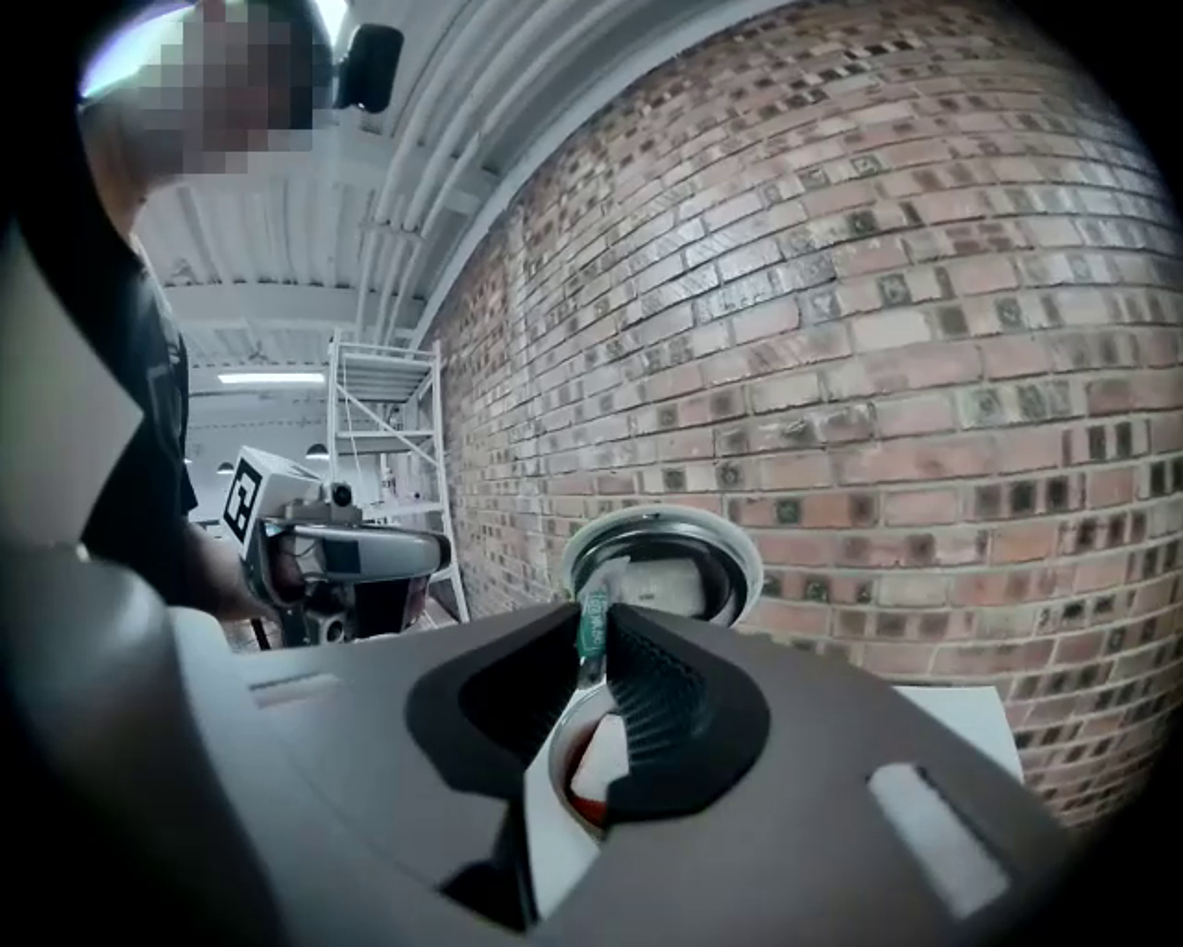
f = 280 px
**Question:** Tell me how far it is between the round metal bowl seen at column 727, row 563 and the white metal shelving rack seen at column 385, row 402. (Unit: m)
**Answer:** 2.692 m.

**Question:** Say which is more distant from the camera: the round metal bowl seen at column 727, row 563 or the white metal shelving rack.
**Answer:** The white metal shelving rack.

